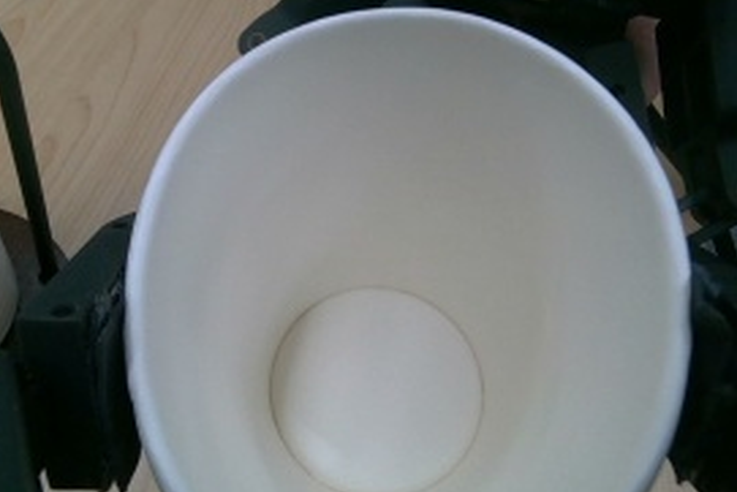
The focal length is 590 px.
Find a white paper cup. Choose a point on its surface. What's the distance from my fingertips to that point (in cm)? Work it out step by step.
Where the fingertips would meet: at (371, 270), depth ≈ 11.2 cm
White paper cup: at (409, 284), depth ≈ 11.5 cm
Ahead = object depth − fingertip depth = 11.5 − 11.2 = 0.3 cm
Right of the fingertips ≈ 0.8 cm
Down from the fingertips ≈ 0.3 cm
Total distance = √(ahead² + right² + down²) = √(0.3² + 0.8² + 0.3²) = 0.9 cm
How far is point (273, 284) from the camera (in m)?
0.102
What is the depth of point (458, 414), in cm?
10.6
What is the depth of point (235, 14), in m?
0.387
